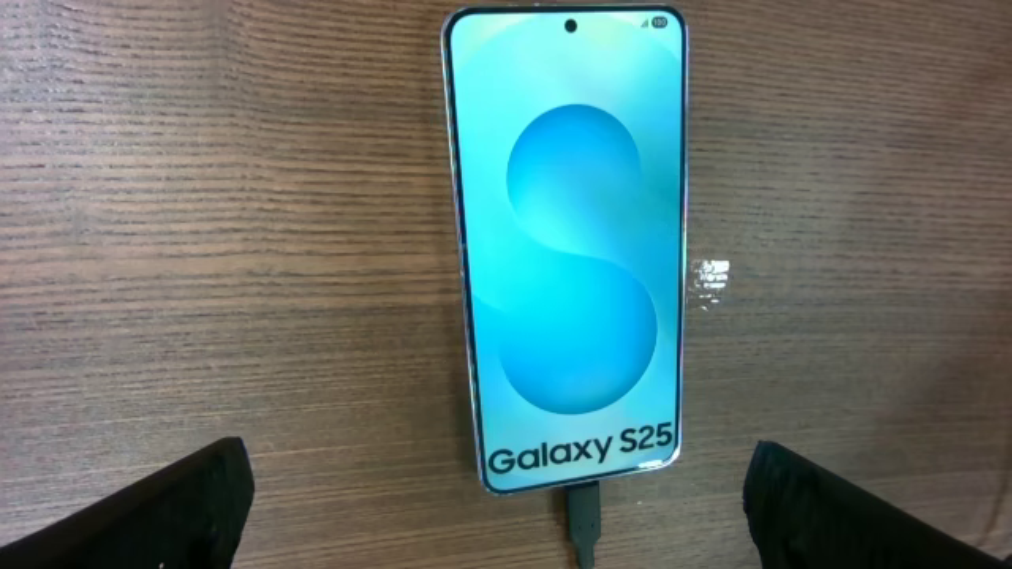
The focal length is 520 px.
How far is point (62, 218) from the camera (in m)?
0.131
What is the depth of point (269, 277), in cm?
14.5
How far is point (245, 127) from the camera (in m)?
0.136
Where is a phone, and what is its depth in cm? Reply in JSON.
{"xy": [563, 73], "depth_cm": 14.1}
